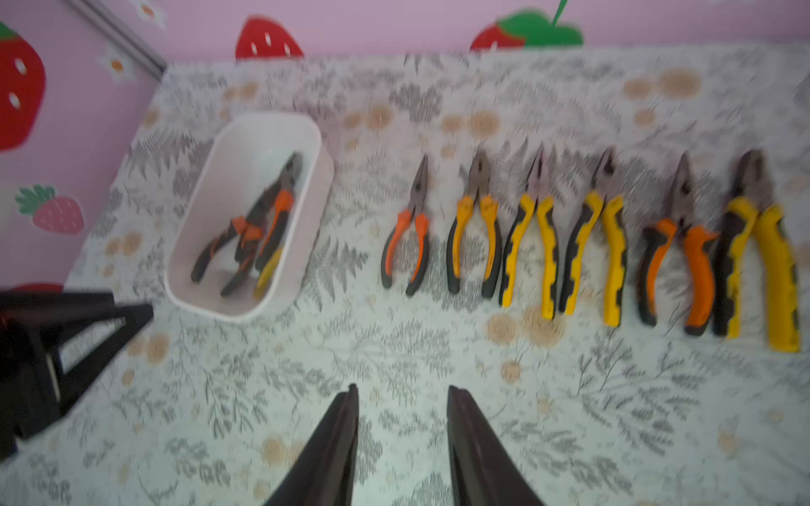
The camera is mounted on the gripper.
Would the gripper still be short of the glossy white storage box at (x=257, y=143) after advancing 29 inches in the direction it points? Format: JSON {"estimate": false}
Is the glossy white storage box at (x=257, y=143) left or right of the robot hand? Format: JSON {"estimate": "left"}
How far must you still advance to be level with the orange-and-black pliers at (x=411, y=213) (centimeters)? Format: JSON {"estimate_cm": 26.6}
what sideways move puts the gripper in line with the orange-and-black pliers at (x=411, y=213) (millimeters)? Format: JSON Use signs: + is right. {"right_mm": 13}
